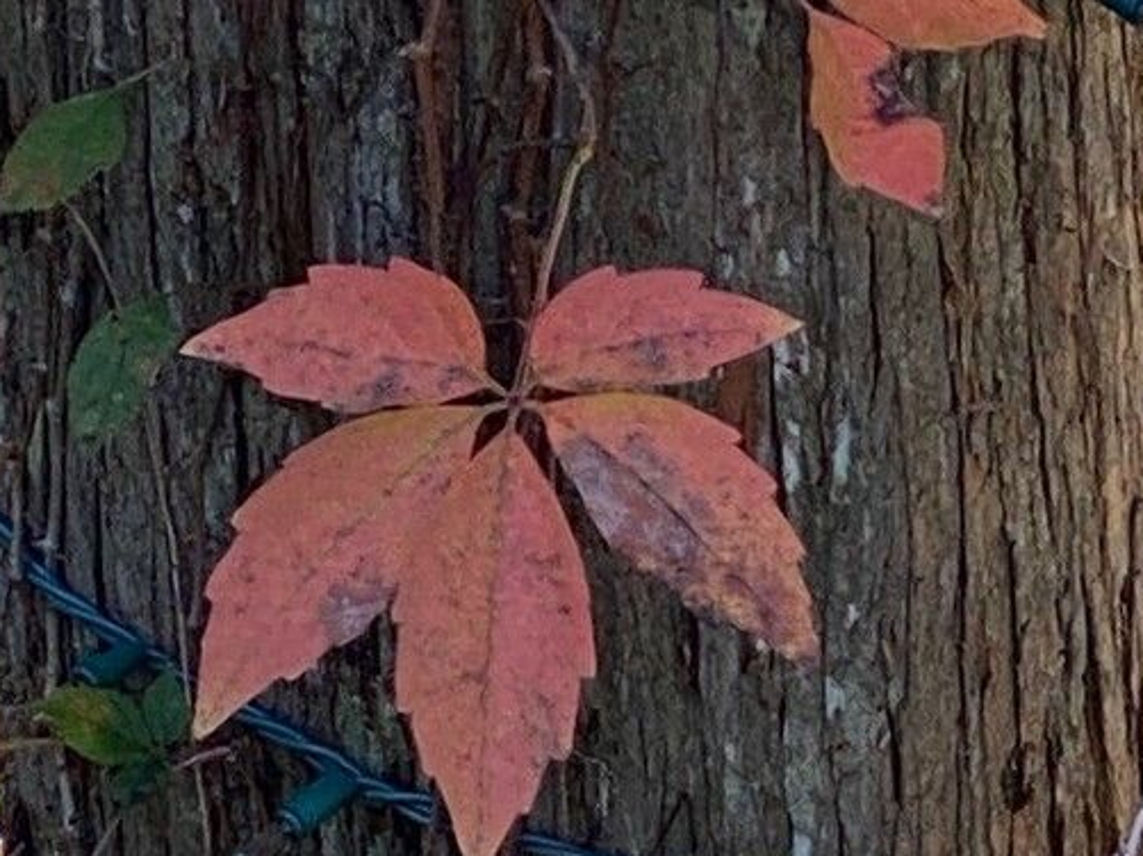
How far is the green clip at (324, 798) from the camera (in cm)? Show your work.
Endpoints: (284, 829), (349, 775)
True span: about 2.2 cm
Span in pixels = sqrt((349 - 284)^2 + (829 - 775)^2) = 85 px
Focal length: about 4200 px
Distance = focal length * true span / span in pixels = 4200 * 2.2 / 85 = 108.7 cm
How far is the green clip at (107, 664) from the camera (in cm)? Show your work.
Endpoints: (78, 664), (147, 664)
True span: about 1.9 cm
Span in pixels = 147 - 78 = 69 px
Distance = focal length * true span / span in pixels = 4200 * 1.9 / 69 = 115.7 cm
